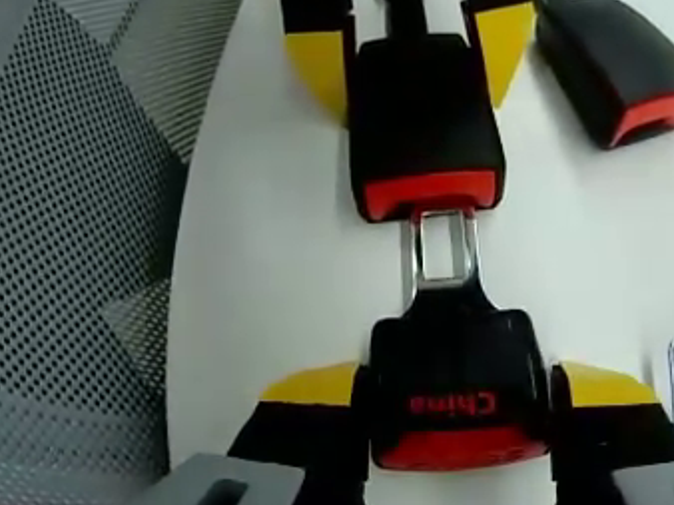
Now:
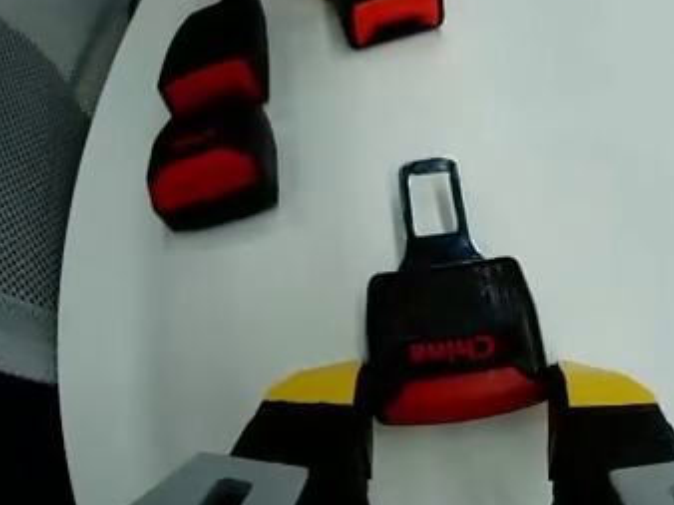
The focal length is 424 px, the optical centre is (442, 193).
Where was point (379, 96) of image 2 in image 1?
[616, 199]
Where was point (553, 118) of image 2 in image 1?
out of view
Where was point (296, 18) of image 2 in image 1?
hidden
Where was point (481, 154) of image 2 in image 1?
out of view
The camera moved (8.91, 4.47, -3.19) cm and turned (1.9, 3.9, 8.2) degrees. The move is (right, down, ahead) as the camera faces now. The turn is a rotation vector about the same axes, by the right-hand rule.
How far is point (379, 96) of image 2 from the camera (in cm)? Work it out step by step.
Match in image 1: (616, 199)
Lens distortion: too large to triangulate
Depth ≈ 19.8 cm
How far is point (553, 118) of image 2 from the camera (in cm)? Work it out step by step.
Match in image 1: out of view, so can't triangulate
Depth ≈ 19.1 cm
